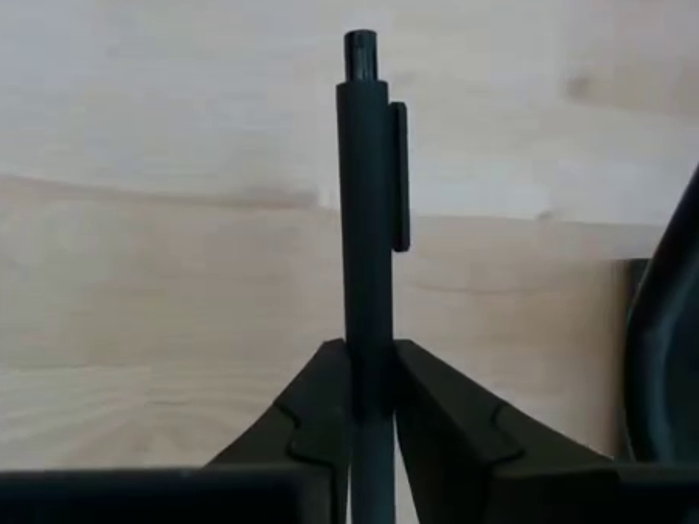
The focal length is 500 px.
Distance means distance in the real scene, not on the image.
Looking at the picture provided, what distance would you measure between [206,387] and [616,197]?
0.17 meters

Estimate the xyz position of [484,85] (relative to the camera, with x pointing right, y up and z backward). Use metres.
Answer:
(0.048, 0.063, -0.183)

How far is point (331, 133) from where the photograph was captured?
16.2 centimetres

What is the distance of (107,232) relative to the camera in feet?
0.46

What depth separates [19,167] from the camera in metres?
0.13

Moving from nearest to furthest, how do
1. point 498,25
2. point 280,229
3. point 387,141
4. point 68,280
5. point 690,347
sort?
point 387,141 → point 68,280 → point 280,229 → point 498,25 → point 690,347

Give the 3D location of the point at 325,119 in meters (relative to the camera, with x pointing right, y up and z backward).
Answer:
(-0.008, 0.046, -0.161)

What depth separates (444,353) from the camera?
18.3 cm

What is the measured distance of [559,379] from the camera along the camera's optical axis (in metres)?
0.20

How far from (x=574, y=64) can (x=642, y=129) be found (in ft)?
0.14

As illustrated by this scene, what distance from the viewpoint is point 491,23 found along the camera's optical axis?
182 mm

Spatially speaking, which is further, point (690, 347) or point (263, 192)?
point (690, 347)

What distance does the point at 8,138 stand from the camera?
0.13m

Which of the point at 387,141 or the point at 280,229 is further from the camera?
the point at 280,229

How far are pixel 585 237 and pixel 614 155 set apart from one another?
0.04m

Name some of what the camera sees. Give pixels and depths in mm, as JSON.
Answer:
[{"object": "black pen", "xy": [364, 218], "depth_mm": 96}, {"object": "clip", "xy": [401, 181], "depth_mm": 97}]

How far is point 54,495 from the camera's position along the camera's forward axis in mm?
34

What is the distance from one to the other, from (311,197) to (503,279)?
0.263ft
